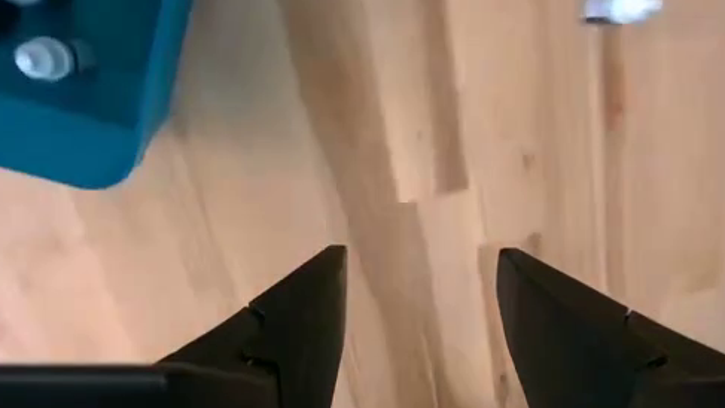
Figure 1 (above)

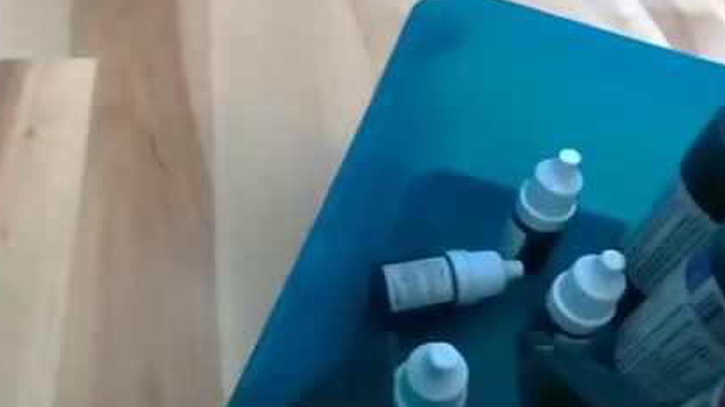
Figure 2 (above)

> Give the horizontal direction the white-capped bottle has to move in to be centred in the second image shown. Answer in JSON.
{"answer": "left"}
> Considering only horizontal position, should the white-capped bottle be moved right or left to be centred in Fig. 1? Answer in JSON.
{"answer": "right"}
